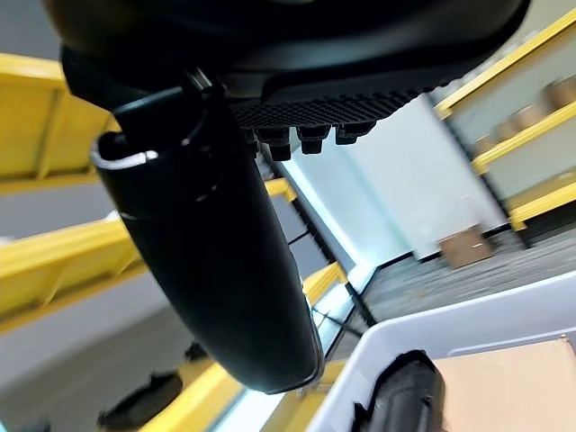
> Pick the nearer of pixel <287, 359> and pixel <503, 271>.
pixel <287, 359>
> How much distance lies between pixel <230, 337> and pixel <287, 359>, point to point, in cm? Number only.
2.0
> is pixel <249, 325> further away than 4 centimetres from cam
Reply YES or NO.
YES
> What distance is pixel <230, 337> from the camera at, in cm? Number only.
7.3
> Do you think pixel <319, 339> or pixel <560, 266> is closer to the camera?
pixel <319, 339>
> How far is pixel <277, 350> away from pixel <503, 271>, in cm? Number only.
172.4
